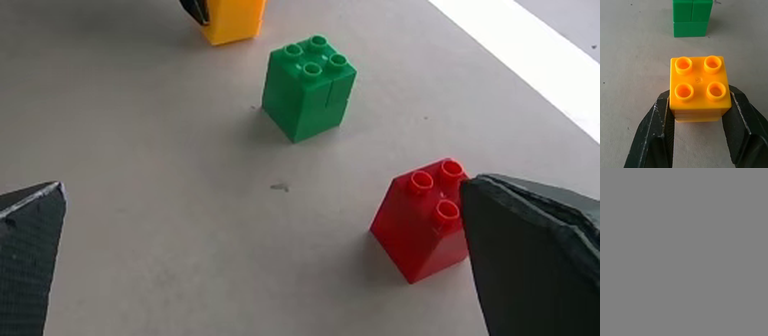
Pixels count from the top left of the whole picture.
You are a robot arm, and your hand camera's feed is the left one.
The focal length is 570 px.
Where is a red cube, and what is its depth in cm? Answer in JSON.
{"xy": [423, 219], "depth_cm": 21.8}
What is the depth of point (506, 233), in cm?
8.3
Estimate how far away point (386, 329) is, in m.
0.219
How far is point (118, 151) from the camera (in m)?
0.274
